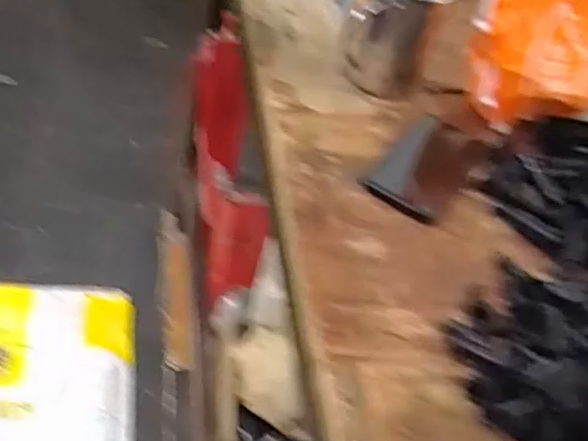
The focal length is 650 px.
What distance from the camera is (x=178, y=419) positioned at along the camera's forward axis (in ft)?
3.837

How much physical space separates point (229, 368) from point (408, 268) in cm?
55.2

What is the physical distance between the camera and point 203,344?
1.102m

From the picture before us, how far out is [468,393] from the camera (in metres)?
0.452

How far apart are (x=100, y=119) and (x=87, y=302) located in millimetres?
616

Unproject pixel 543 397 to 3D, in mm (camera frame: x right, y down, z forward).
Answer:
(167, 120, 454)

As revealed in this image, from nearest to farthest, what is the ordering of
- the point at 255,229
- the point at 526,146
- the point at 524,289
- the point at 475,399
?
1. the point at 475,399
2. the point at 524,289
3. the point at 526,146
4. the point at 255,229

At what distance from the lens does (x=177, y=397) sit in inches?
47.24

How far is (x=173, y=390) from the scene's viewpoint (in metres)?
1.213

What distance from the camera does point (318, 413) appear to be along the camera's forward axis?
1.411ft

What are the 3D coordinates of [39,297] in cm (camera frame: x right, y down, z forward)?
(-51.5, 15.4, 127.5)

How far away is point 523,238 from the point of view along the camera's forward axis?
592 mm

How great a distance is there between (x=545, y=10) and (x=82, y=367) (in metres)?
0.963

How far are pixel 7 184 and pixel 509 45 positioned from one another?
120.7cm

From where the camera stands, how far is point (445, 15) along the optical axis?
86.6 cm

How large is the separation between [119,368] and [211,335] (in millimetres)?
216

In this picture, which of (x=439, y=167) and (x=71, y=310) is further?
(x=71, y=310)

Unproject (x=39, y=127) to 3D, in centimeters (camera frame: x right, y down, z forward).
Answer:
(-68.6, -24.9, 169.1)

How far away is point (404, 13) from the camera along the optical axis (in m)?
0.659

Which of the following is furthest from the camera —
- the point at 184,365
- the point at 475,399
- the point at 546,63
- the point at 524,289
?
the point at 184,365

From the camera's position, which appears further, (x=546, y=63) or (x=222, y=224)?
(x=222, y=224)

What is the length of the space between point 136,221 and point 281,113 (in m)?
0.918

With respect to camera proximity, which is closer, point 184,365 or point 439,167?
point 439,167
